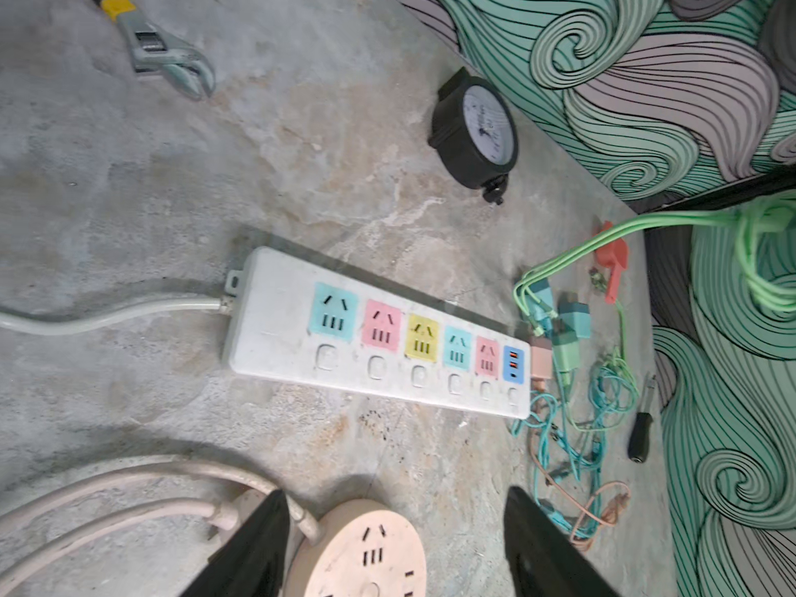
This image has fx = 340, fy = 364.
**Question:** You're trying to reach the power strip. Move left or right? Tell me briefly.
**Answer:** From what I can see, left.

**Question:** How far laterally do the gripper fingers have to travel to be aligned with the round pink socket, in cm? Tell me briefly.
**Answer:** From here, 2.3 centimetres to the left.

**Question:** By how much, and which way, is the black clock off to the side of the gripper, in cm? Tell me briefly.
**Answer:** Should be 9.3 centimetres to the right.

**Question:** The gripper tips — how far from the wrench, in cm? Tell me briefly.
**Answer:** Close to 28.8 centimetres.

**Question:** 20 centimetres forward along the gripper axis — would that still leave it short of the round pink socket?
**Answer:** no

